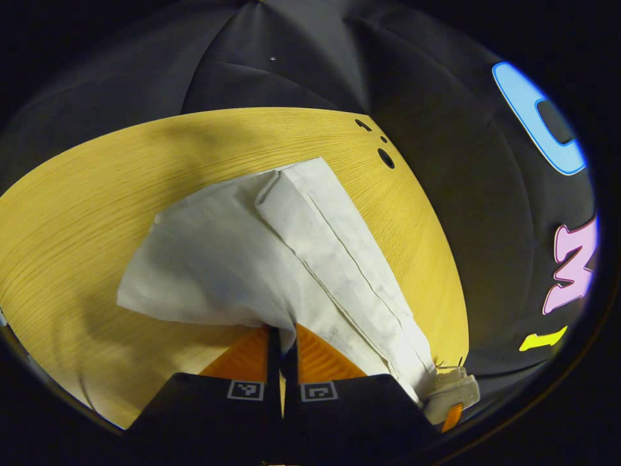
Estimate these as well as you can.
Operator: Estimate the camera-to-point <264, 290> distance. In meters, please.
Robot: Point <264, 290> sits about 0.129 metres away.
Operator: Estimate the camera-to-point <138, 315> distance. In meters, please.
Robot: Point <138, 315> sits about 0.082 metres away.
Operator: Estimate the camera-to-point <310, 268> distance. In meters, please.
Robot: Point <310, 268> sits about 0.160 metres away.
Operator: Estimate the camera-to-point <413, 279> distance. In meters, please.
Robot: Point <413, 279> sits about 0.299 metres away.
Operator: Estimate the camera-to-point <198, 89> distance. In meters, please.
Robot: Point <198, 89> sits about 0.311 metres away.
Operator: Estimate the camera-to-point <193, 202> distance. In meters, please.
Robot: Point <193, 202> sits about 0.121 metres away.
